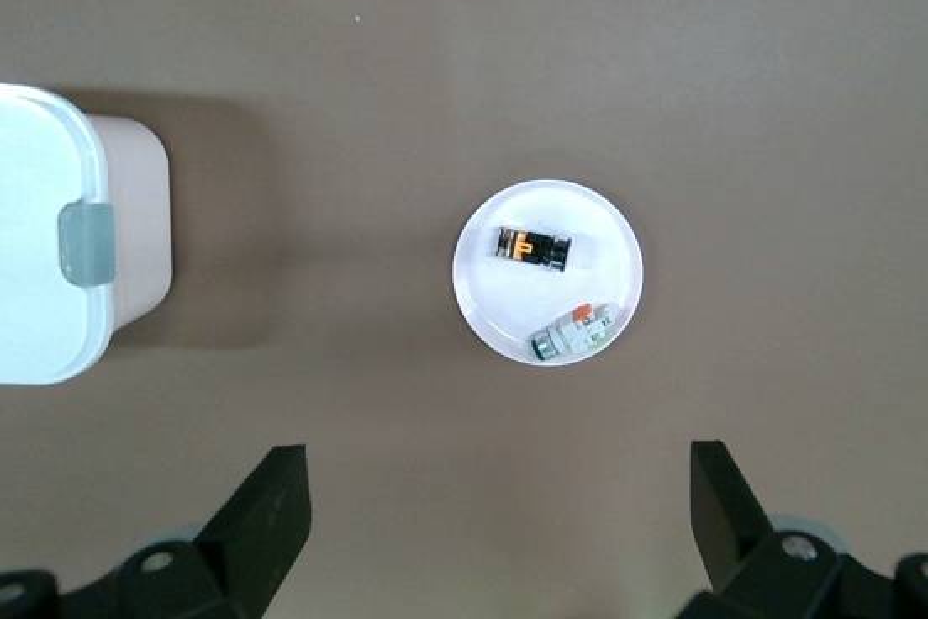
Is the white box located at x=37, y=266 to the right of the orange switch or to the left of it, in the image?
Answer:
left
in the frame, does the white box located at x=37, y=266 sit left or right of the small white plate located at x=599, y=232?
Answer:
left
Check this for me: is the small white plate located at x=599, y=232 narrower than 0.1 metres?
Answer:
no
